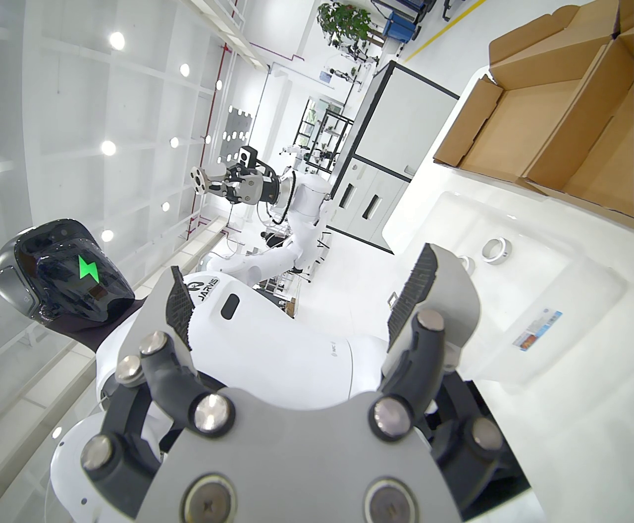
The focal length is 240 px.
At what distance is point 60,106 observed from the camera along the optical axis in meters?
2.726

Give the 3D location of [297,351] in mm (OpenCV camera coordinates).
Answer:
(-12, 183, 446)

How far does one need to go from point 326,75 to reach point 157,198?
190.76 inches

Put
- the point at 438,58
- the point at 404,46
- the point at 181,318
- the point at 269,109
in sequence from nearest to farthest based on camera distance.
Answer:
the point at 181,318
the point at 438,58
the point at 404,46
the point at 269,109

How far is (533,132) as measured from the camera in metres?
0.401

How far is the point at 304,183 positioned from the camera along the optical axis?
55.9cm

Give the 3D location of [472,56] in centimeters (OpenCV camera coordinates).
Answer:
(157.3, -182.8, 200.1)

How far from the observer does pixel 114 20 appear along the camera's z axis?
9.340ft

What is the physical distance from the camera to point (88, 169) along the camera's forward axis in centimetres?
342.9

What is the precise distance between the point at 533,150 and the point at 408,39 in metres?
5.039

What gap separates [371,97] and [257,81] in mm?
6208

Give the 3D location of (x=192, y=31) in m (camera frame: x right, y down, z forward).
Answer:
(-2.056, -4.171, 4.210)

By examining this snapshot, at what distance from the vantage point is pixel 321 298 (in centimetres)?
408.8

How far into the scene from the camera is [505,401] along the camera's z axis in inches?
11.97

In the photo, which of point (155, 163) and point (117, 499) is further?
point (155, 163)

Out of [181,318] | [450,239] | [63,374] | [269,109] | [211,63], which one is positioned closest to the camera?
[181,318]

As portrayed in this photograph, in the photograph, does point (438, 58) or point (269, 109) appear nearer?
point (438, 58)

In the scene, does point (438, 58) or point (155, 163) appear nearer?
point (438, 58)

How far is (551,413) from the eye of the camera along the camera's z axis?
248mm

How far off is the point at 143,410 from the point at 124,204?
5.438 meters

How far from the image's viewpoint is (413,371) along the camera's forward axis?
6.5cm

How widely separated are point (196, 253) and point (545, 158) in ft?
22.269

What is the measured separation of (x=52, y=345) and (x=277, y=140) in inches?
241.08
